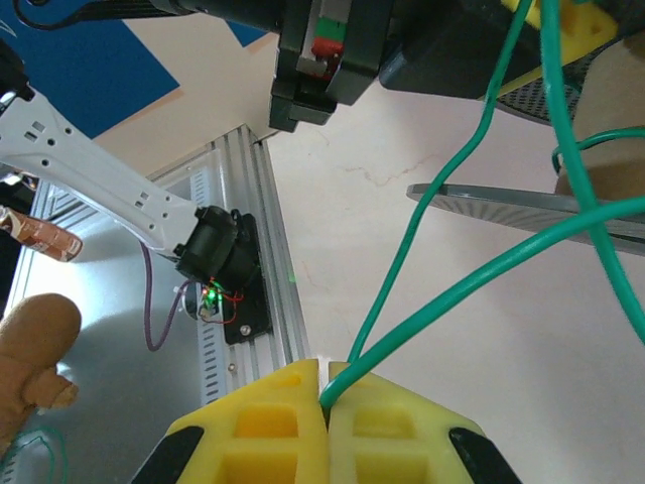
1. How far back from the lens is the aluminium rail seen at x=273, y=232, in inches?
23.4 inches.
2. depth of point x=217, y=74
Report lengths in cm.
65.3 centimetres.
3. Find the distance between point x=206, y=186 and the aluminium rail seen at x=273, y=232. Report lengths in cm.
19.6 centimetres.
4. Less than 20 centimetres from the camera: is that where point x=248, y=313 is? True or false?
False.
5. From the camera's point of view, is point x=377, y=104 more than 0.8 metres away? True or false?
False.
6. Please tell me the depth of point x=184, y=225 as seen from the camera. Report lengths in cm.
44.0 centimetres.
